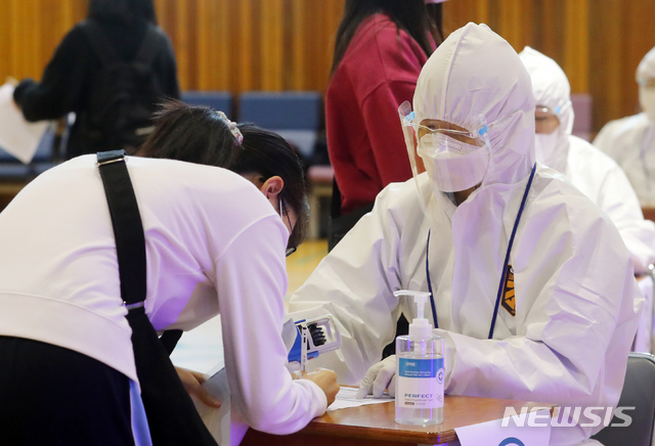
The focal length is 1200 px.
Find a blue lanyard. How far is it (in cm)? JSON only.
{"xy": [504, 269], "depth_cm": 213.5}
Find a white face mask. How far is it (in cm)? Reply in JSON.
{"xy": [452, 162], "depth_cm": 211.4}
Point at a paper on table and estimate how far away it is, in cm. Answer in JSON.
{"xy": [353, 401], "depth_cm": 193.2}
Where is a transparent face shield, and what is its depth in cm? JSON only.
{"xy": [447, 151], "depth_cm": 211.6}
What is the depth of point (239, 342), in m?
1.702
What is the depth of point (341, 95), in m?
2.601
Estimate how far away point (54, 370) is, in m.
1.574
